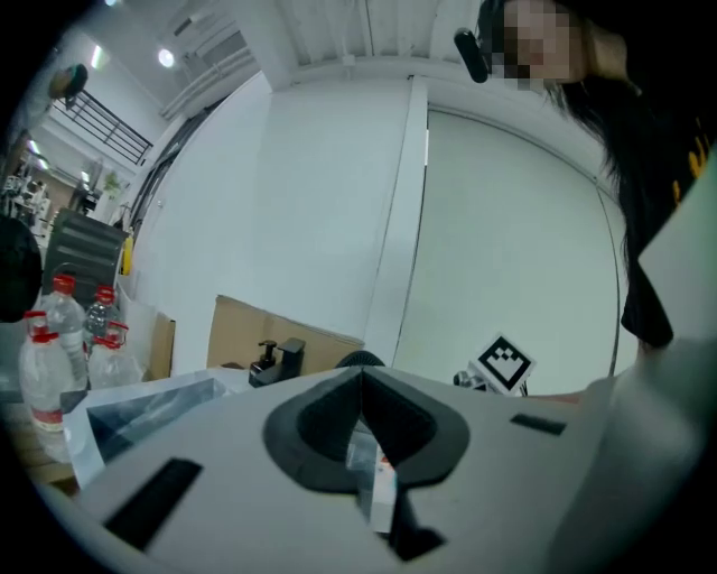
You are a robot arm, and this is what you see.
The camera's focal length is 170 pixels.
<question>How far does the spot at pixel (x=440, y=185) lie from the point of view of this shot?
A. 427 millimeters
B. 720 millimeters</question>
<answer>B</answer>
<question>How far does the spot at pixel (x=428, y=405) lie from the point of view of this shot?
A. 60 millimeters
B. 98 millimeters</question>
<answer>A</answer>
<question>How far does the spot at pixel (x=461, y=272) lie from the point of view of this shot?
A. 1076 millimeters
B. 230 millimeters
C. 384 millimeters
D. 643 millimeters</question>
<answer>D</answer>
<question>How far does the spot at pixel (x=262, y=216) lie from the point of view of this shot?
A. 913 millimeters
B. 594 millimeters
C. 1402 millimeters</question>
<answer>B</answer>
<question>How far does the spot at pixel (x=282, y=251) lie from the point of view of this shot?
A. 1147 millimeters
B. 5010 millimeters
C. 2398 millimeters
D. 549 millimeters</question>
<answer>D</answer>
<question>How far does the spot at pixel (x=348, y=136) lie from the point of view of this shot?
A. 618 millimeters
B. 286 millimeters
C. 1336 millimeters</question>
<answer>A</answer>
